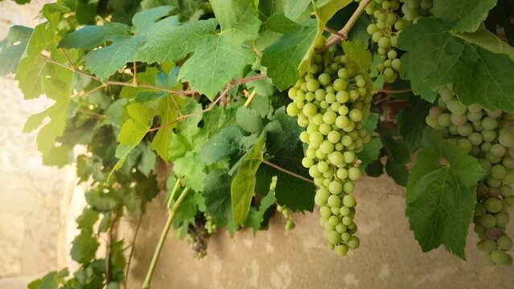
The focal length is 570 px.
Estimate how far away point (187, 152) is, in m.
1.00
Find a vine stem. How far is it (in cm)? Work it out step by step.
Pixel: (287, 171)
Edges: (262, 160), (313, 182)
Span in pixels = √((313 − 262)² + (182 − 160)²) = 56 px
Actual span ≈ 7.6 cm
Depth = focal length × actual span ÷ span in pixels = 570 × 7.6 ÷ 56 = 77.4 cm
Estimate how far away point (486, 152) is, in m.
0.62
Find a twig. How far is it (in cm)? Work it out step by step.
Pixel: (212, 103)
Edges: (146, 131), (264, 75)
Span in pixels = √((264 − 146)² + (131 − 75)²) = 131 px
Actual span ≈ 18.0 cm
Depth = focal length × actual span ÷ span in pixels = 570 × 18.0 ÷ 131 = 78.3 cm
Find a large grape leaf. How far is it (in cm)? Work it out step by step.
Pixel: (442, 197)
Edges: (437, 246), (446, 140)
Span in pixels = √((446 − 437)² + (246 − 140)²) = 106 px
Actual span ≈ 11.8 cm
Depth = focal length × actual span ÷ span in pixels = 570 × 11.8 ÷ 106 = 63.5 cm
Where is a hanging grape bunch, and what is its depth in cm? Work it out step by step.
Pixel: (334, 140)
Edges: (329, 54), (339, 254)
Span in pixels = √((339 − 329)² + (254 − 54)²) = 200 px
Actual span ≈ 21.6 cm
Depth = focal length × actual span ÷ span in pixels = 570 × 21.6 ÷ 200 = 61.6 cm
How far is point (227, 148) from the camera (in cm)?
84.9
